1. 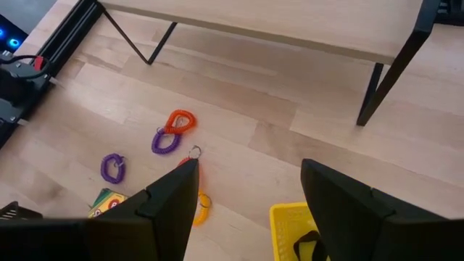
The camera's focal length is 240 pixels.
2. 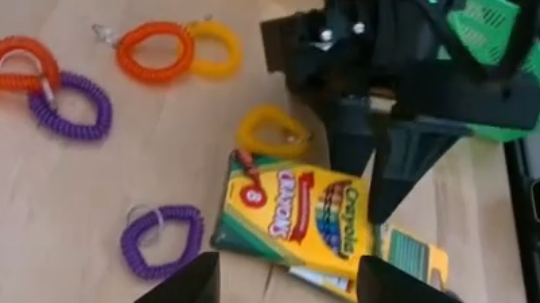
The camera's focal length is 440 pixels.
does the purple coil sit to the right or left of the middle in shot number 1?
Left
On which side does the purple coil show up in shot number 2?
Left
